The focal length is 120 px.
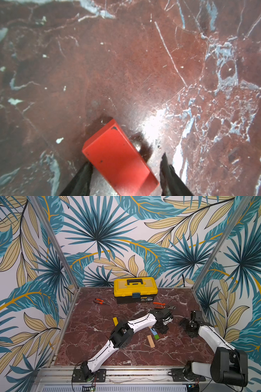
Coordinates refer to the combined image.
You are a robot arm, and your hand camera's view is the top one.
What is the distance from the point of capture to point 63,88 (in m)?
0.09

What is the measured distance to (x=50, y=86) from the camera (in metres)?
0.09

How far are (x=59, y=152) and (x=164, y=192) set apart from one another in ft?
0.27

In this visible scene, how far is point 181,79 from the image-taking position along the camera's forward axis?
0.372ft

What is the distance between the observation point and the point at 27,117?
85 millimetres

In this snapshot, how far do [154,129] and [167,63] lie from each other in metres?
0.06

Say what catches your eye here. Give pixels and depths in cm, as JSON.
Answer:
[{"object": "red block", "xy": [117, 158], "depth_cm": 8.7}]

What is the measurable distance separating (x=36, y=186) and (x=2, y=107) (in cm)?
6.1

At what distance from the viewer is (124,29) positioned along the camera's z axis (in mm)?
97

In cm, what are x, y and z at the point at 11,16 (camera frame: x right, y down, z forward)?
(-8.1, -5.2, 7.8)

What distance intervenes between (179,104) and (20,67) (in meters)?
0.13

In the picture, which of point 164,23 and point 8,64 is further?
point 164,23

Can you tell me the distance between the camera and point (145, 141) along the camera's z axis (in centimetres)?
10.9

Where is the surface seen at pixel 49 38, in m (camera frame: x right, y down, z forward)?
(-0.059, -0.041, 0.085)

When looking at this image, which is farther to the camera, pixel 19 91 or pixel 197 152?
pixel 197 152

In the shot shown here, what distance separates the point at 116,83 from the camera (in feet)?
0.33

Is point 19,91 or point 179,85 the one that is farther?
point 179,85

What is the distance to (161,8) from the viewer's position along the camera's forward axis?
0.10 m
